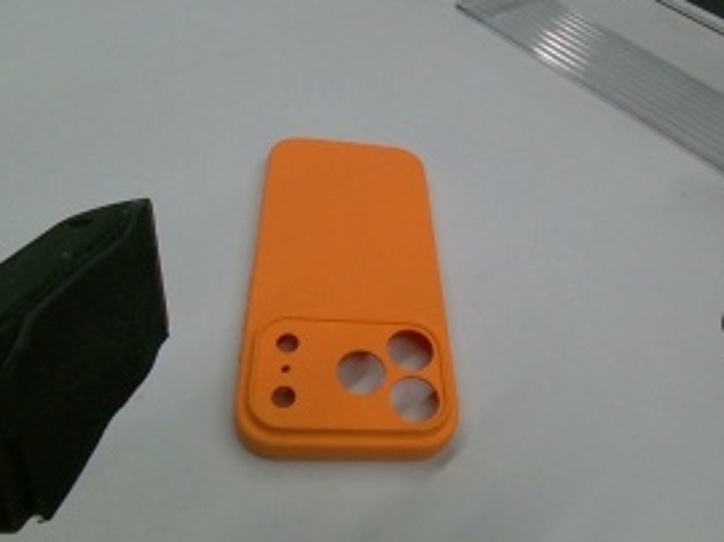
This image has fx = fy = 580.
Not the length, the width: how wide is the orange case (centimetres)?
about 7.3 cm
Give the depth of the orange case relative to the camera. Measure in centimetres.
about 20.4 cm
